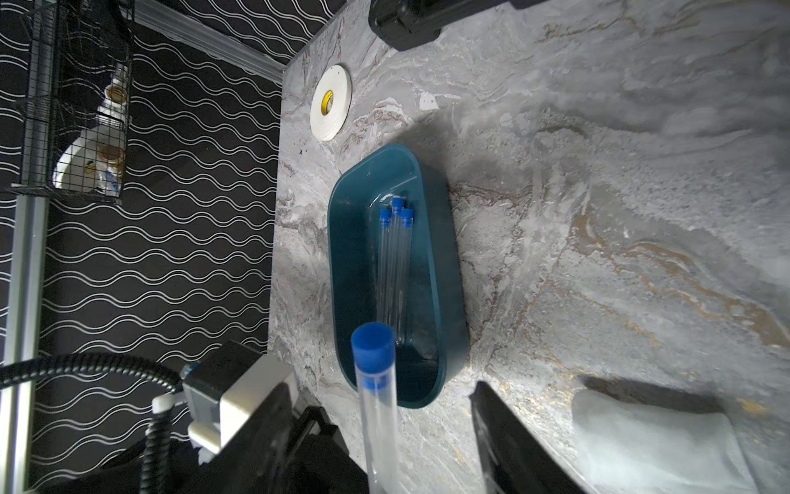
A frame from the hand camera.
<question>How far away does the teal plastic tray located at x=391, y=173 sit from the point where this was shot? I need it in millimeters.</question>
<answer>344 mm</answer>
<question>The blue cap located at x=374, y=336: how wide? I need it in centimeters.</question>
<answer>1.4 cm</answer>
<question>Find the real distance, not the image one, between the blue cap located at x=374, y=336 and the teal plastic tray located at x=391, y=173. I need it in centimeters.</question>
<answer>27.0 cm</answer>
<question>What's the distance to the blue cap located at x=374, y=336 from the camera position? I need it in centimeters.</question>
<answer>9.8 cm</answer>
